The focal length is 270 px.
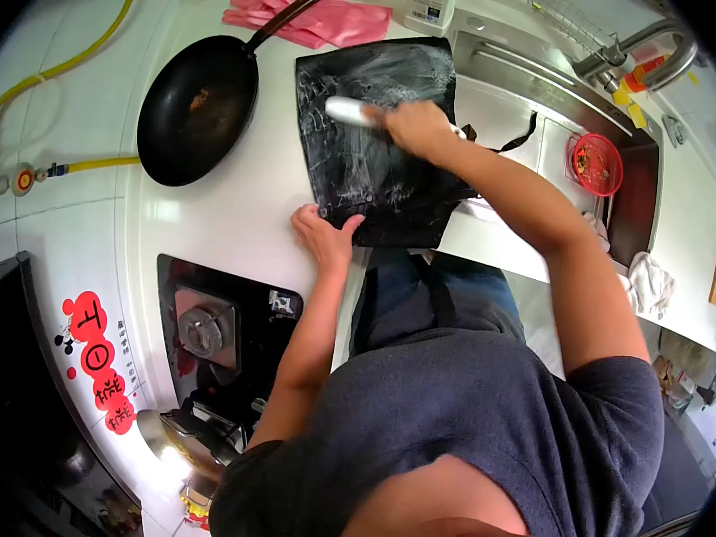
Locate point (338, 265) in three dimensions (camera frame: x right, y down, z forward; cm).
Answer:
(-3.1, -0.5, 43.1)

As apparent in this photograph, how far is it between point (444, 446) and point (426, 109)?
1.288 feet

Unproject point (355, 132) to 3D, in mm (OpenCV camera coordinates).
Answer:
(-3, -240, 442)

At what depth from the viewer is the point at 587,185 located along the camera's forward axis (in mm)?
553

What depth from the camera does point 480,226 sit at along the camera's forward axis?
0.45 meters

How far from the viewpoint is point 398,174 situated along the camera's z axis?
443mm

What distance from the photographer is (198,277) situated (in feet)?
2.91

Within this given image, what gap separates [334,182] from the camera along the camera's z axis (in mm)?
467

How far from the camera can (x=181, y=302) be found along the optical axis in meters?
0.57

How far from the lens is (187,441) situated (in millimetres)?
636

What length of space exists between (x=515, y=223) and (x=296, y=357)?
13.88 inches

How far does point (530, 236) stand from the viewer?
27.8cm

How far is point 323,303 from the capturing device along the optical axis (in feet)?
1.37

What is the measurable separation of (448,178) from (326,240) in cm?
22.5

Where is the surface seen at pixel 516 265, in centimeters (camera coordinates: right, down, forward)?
(29.6, -0.9, 45.2)

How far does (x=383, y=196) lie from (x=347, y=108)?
0.16m

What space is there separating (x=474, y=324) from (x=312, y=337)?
0.780ft

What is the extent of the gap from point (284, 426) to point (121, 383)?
2.334 feet
